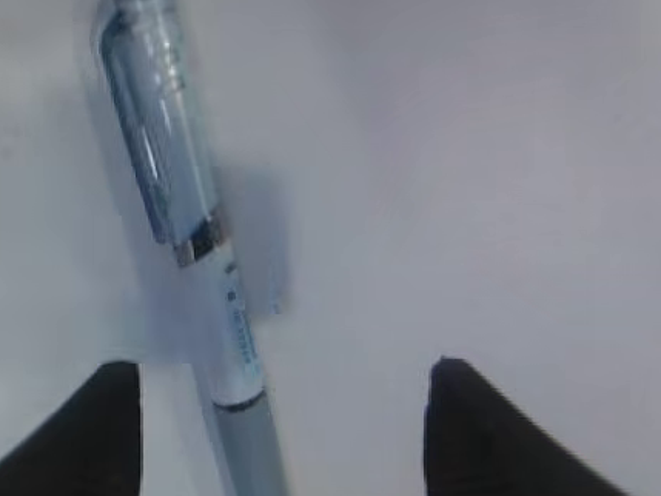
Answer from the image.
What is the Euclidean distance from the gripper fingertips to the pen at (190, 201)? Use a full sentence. From the fingertips, the distance to the pen at (190, 201) comes to 4.4 cm.
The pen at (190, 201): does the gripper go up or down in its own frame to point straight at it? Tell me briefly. Shift up.
